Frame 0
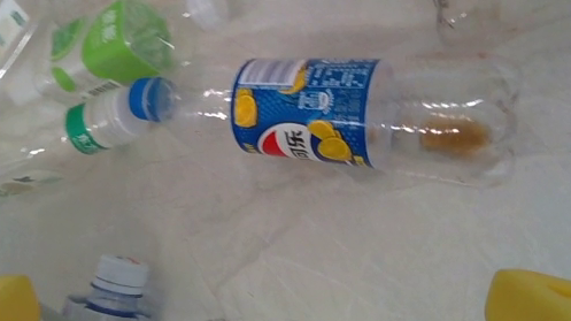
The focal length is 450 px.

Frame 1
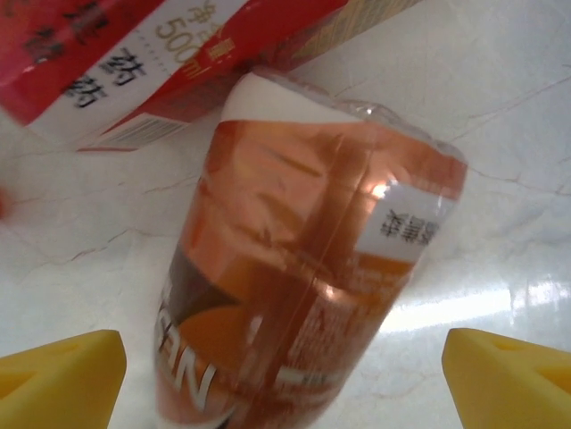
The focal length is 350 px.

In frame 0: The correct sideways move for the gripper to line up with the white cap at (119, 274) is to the left.
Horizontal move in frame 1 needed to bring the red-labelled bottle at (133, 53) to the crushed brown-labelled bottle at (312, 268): right.
